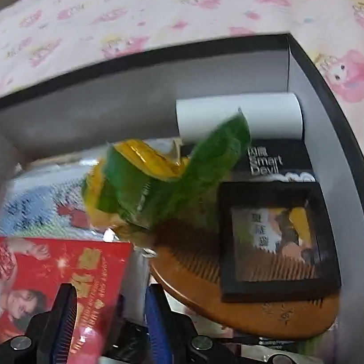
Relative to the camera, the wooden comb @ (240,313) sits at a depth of 13.5 cm.
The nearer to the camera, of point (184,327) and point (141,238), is point (184,327).
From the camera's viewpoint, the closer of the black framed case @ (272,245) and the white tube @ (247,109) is the black framed case.
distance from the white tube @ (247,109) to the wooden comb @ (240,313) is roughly 14.3 cm
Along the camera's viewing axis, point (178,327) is 8.5 cm out.
